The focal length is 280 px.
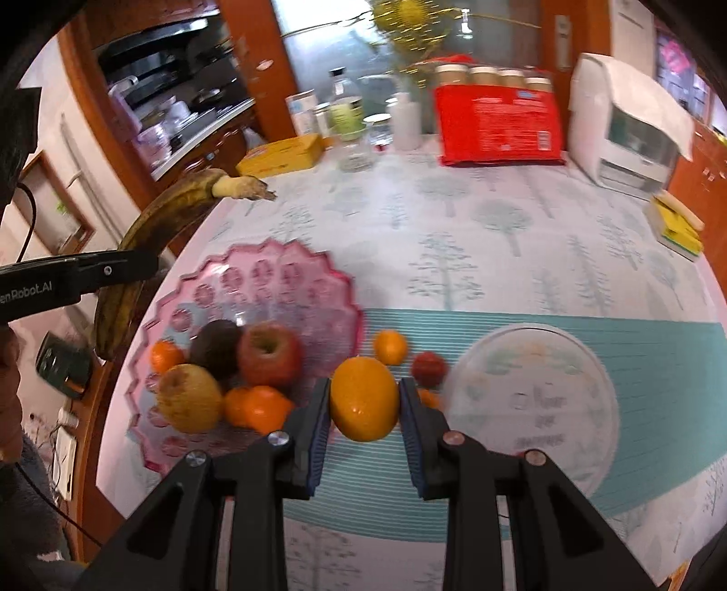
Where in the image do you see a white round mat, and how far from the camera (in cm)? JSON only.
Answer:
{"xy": [531, 395], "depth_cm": 22.4}

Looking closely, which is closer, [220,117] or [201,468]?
[201,468]

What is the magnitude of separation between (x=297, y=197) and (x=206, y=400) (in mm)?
390

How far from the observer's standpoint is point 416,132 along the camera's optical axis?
49.0cm

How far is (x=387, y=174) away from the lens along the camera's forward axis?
46.6cm

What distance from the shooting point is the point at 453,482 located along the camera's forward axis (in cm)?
6.5

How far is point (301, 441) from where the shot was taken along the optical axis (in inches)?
3.16

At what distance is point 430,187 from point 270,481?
466 millimetres

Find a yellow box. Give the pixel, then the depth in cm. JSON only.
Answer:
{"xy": [282, 157], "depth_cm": 51.3}

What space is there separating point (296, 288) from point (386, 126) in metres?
0.46

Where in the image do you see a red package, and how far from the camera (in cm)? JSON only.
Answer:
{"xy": [497, 127], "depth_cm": 37.9}

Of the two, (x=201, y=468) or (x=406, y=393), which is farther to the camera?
(x=406, y=393)

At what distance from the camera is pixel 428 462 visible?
72 millimetres

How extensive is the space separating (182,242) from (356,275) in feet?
3.87

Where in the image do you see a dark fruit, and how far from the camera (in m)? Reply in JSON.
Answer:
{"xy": [214, 345], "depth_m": 0.252}

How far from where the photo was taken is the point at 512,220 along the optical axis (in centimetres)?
35.4

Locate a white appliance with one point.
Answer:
(631, 136)

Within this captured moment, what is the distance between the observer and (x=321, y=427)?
0.302ft

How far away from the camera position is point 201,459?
64 millimetres

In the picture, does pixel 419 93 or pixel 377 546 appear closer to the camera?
pixel 377 546

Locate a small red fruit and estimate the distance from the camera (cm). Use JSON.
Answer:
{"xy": [428, 368], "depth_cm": 23.4}

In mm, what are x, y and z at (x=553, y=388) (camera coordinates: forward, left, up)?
(222, -188, -74)

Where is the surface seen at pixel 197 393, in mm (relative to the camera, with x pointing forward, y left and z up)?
(205, 147, -71)
